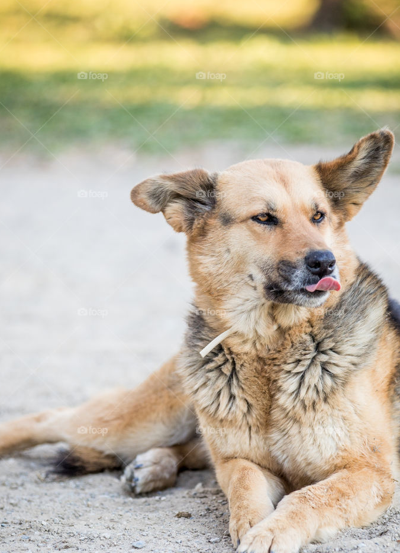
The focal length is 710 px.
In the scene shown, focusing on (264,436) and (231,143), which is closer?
(264,436)

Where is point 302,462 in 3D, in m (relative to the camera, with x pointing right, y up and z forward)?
(0.53, -0.96, 3.69)

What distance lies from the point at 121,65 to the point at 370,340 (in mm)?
13484

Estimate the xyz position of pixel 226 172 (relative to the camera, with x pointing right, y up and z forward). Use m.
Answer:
(0.16, 0.62, 4.23)

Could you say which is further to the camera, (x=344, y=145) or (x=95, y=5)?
(x=95, y=5)

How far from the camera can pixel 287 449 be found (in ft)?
12.2

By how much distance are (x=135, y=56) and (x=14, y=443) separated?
44.1 feet

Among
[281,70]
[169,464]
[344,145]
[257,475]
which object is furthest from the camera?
[281,70]

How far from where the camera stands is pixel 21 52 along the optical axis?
17.2 meters

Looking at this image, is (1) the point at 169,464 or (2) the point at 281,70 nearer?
(1) the point at 169,464

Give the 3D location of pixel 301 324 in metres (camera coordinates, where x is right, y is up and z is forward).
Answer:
(0.55, -0.26, 3.85)

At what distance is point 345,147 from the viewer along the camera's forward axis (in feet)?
39.4

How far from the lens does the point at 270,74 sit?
1525 cm

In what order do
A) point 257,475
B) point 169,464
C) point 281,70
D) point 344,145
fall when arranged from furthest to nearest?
point 281,70, point 344,145, point 169,464, point 257,475

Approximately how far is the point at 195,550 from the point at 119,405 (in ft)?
4.87

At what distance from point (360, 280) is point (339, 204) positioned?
47 cm

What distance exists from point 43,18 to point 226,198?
17.6 m

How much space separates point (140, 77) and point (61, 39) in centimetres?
418

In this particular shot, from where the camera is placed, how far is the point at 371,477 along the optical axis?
3541 millimetres

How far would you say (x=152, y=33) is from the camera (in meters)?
18.6

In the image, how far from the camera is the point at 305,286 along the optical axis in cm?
360

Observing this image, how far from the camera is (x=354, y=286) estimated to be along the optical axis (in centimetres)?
401

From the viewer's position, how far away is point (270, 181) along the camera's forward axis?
4.01 meters
